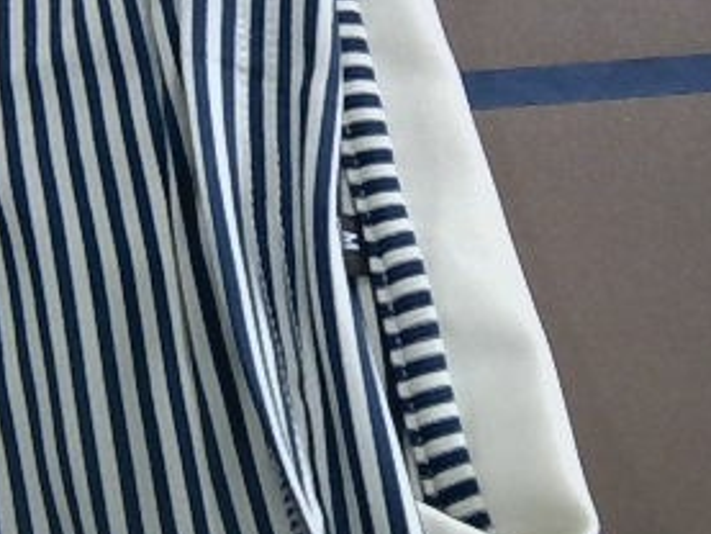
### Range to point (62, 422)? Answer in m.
0.231 m

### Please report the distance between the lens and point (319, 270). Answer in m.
0.227 m

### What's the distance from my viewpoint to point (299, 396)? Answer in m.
0.221 m

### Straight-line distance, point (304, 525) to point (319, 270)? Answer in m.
0.048 m

